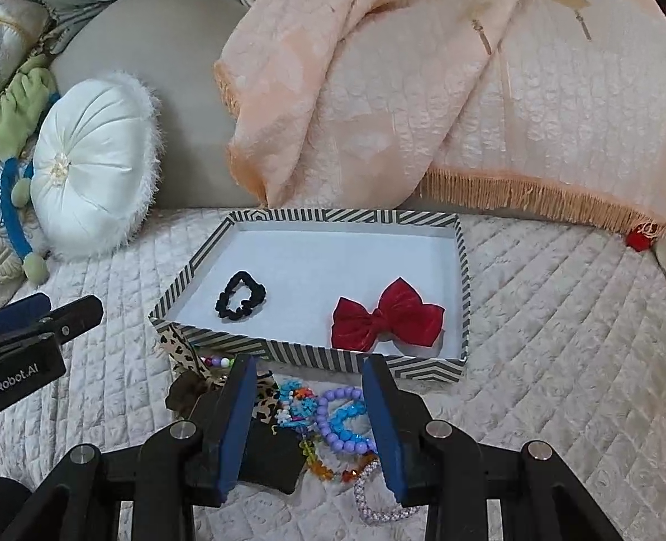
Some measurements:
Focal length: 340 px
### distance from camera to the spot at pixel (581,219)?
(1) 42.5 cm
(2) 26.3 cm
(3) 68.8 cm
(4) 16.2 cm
(1) 42.5 cm

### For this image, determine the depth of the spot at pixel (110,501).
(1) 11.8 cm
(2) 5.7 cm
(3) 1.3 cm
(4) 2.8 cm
(2) 5.7 cm

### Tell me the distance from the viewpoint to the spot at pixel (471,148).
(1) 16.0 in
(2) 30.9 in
(1) 16.0 in

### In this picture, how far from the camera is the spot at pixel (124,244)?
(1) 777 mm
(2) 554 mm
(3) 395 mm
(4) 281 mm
(2) 554 mm

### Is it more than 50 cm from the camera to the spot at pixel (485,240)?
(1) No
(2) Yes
(1) No

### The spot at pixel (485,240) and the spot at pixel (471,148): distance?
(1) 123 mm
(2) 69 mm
(1) 123 mm

